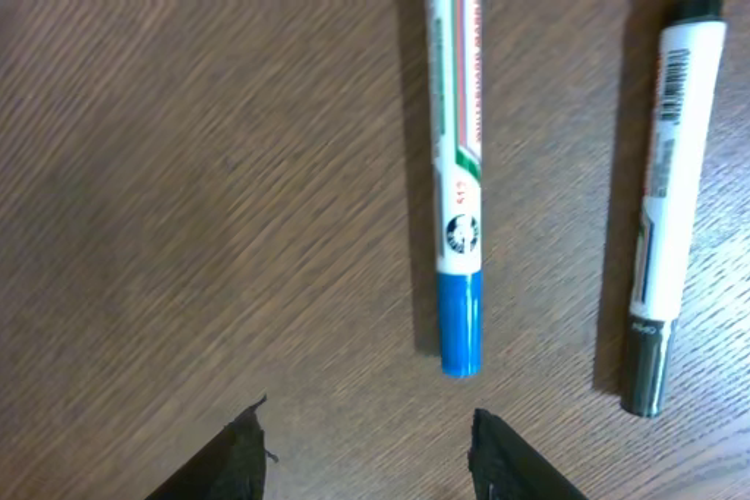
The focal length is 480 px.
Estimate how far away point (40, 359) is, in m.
0.194
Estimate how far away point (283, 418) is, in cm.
19.5
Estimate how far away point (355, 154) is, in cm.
16.9
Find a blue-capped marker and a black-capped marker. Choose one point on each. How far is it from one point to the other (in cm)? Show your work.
Blue-capped marker: pixel (456, 176), depth: about 15.1 cm
Black-capped marker: pixel (668, 192), depth: about 15.2 cm
Difference across the image: about 6.9 cm
Depth difference = 15.2 - 15.1 = 0.1 cm
Total distance = sqrt(difference across the image^2 + depth difference^2) = sqrt(6.9^2 + 0.1^2) = 6.9 cm
